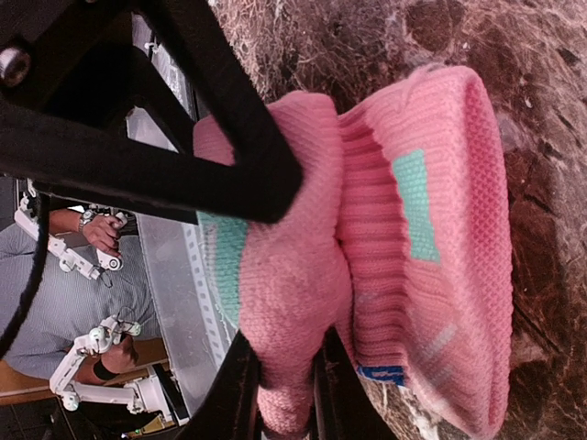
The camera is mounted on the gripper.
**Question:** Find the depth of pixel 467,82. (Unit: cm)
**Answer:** 4.7cm

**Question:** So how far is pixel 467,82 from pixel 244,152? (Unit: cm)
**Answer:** 4.7cm

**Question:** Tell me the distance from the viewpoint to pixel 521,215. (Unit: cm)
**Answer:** 5.5cm

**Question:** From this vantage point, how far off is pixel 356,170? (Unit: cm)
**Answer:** 7.1cm

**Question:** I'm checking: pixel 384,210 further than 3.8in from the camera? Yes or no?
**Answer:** no

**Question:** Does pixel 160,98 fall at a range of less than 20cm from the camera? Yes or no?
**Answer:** yes

